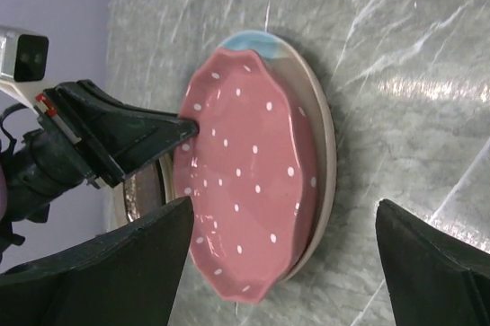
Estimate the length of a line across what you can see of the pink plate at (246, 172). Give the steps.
Physical size ≈ 18.3 cm
Edge pixels: (245, 50), (245, 301)
Apparent size = 301 - 50 = 251 px
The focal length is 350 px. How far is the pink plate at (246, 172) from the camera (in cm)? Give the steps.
Distance = focal length * physical size / apparent size = 350 * 18.3 / 251 = 25.5 cm
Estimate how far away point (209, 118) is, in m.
0.324
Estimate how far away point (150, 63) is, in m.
0.483
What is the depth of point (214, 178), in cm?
32.0
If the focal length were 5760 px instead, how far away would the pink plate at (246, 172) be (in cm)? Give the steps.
Distance = focal length * physical size / apparent size = 5760 * 18.3 / 251 = 420.0 cm
